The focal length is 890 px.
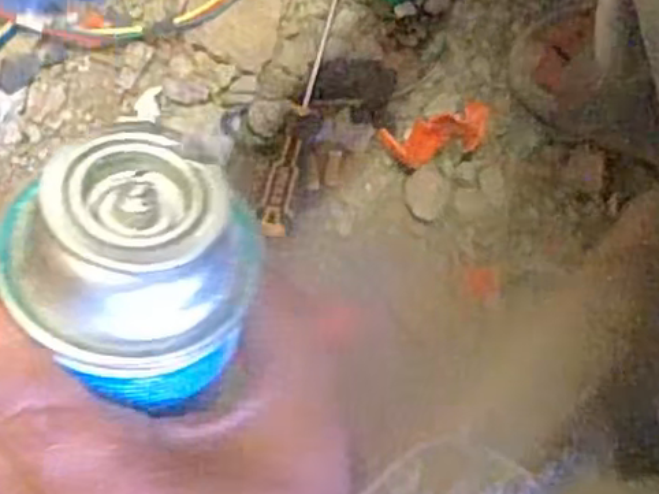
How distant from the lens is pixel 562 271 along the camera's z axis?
2.236 ft

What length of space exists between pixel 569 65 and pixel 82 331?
0.61m

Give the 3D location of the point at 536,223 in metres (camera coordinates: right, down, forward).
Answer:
(0.162, -0.018, 0.700)

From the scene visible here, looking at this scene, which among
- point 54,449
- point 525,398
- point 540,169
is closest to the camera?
point 54,449

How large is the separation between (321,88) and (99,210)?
1.785ft

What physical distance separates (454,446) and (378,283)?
13.3cm

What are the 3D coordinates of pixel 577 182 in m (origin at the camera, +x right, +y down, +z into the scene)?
(0.197, -0.051, 0.710)

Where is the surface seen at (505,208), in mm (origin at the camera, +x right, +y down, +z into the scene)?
(139, -30, 705)

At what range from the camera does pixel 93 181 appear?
21.0 cm

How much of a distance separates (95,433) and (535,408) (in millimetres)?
483

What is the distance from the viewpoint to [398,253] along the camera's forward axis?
2.284ft

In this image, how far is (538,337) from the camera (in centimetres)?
66.5

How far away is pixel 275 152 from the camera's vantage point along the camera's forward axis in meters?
0.72

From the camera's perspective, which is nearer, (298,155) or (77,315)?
(77,315)

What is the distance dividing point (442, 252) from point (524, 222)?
0.07 meters

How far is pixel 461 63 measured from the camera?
0.74 m

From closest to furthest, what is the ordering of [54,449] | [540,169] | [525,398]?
[54,449] < [525,398] < [540,169]

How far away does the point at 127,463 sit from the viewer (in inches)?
8.18

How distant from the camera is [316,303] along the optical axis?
26.65 inches

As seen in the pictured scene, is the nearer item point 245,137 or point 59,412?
point 59,412

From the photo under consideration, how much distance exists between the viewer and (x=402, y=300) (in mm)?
682

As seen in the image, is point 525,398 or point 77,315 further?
point 525,398

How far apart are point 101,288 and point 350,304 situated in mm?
478
